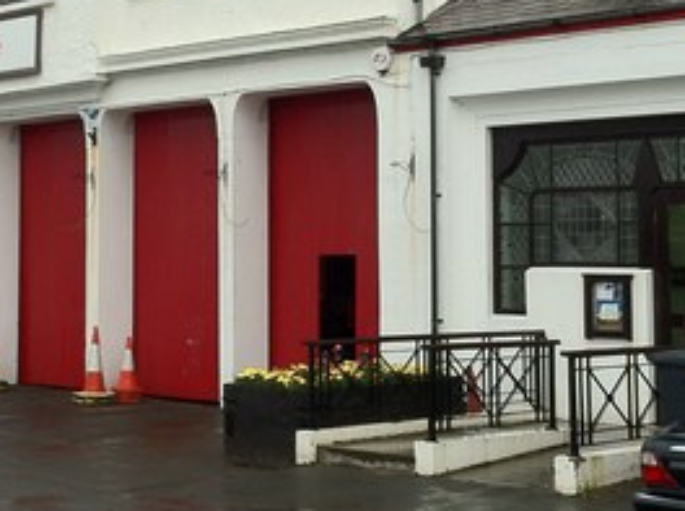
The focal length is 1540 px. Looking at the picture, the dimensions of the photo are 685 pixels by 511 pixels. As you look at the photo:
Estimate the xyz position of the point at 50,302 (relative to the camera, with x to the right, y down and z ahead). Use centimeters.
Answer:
(-435, 70, 2287)

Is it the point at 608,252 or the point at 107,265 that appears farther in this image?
the point at 107,265

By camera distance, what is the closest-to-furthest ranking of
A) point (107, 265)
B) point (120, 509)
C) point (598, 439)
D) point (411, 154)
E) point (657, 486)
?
1. point (657, 486)
2. point (120, 509)
3. point (598, 439)
4. point (411, 154)
5. point (107, 265)

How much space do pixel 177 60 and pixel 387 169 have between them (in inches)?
146

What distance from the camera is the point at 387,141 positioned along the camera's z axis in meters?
17.8

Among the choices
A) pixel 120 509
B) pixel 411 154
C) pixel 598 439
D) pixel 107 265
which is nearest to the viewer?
pixel 120 509

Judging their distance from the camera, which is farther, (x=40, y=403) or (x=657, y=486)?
(x=40, y=403)

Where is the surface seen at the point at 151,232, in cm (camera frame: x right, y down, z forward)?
(-266, -32, 2146)

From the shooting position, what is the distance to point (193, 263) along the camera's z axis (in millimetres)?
20903

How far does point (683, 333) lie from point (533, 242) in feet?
6.66

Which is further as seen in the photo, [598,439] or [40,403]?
[40,403]

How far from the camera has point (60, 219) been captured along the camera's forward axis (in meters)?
22.8

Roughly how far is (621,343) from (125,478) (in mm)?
5207

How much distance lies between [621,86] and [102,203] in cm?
810

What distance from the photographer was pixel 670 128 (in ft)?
52.6

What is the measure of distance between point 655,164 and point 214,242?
666 cm

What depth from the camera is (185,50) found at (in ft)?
65.0

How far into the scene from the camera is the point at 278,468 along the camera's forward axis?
14538 millimetres

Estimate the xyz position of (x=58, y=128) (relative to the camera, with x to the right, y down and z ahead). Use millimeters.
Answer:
(-4262, -1899, 22844)

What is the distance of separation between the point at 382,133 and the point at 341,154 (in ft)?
4.66

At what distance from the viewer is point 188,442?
654 inches

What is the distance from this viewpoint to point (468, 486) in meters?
13.2

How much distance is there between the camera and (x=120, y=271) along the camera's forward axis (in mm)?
21518
